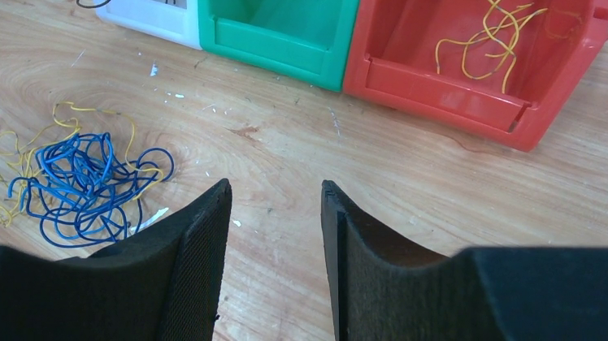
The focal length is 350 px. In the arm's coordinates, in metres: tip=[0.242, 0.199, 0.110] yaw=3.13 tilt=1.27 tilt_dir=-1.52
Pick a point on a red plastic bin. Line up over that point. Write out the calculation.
Red plastic bin: at (422, 7)
Where the gripper would land: (313, 228)
Gap right in the picture ≈ 0.093 m
Gap up in the picture ≈ 0.169 m
Picture right, in the arm's axes = (cos(yaw), sin(yaw)) = (cos(3.13), sin(3.13)) = (-1.000, 0.012)
Picture up, in the arm's axes = (-sin(yaw), cos(yaw)) = (-0.012, -1.000)
Move = gap right × picture right + gap up × picture up = 0.093 × (-1.000, 0.012) + 0.169 × (-0.012, -1.000) = (-0.095, -0.168) m
Target = tip + move = (0.242, 0.199) + (-0.095, -0.168) = (0.147, 0.031) m
Length of the move = √((-0.095)² + (-0.168)²) = 0.193 m
Lined up before the move (within 0.02 m)? 0.193 ≥ 0.02, so no
